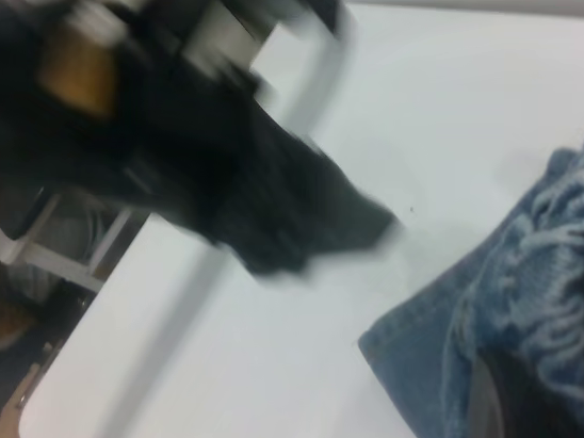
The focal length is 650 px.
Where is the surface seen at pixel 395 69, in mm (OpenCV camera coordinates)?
(85, -123, 533)

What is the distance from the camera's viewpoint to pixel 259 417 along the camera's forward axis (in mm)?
456

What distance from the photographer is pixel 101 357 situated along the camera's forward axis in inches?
25.88

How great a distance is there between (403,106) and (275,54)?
23.4 centimetres

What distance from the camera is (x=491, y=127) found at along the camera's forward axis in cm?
43.2

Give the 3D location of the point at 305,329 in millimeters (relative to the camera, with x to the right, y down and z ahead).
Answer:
(10, 80, 465)

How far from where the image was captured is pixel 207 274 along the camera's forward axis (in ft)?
1.936

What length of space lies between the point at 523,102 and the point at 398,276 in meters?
0.139

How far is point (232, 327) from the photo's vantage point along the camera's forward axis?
1.727 ft

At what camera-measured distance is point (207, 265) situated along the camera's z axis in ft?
1.959

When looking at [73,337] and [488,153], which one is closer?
[488,153]

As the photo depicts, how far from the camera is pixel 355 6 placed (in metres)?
0.624

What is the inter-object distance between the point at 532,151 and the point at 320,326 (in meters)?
0.182

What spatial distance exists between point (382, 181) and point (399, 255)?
0.229 ft

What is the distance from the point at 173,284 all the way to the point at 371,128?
0.247 meters

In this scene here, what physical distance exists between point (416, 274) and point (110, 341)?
1.210 ft

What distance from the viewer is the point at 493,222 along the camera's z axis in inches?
15.51

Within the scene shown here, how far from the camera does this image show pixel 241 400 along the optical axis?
47.8 cm

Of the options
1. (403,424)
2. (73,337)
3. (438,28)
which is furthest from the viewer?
(73,337)

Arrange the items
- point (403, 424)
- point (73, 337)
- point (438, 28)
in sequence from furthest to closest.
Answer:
point (73, 337) → point (438, 28) → point (403, 424)

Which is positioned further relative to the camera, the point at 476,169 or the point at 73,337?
the point at 73,337

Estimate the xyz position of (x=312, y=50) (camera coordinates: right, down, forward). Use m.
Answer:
(0.021, -0.167, 0.643)
